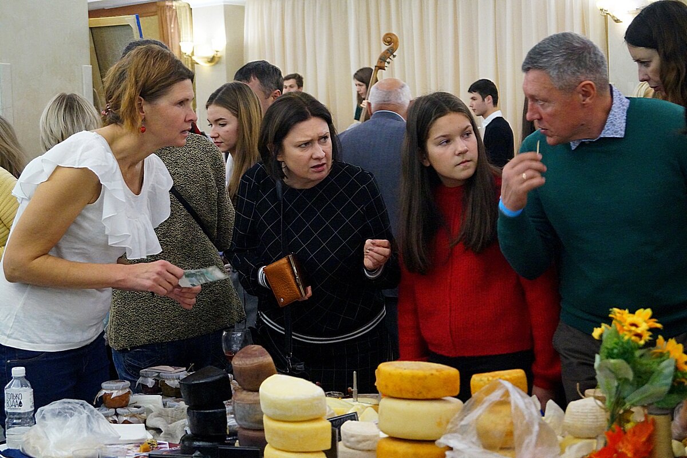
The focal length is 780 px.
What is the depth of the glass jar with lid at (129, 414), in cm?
199.3
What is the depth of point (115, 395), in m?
2.03
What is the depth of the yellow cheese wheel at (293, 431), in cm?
141.2
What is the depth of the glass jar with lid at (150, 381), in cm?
215.0
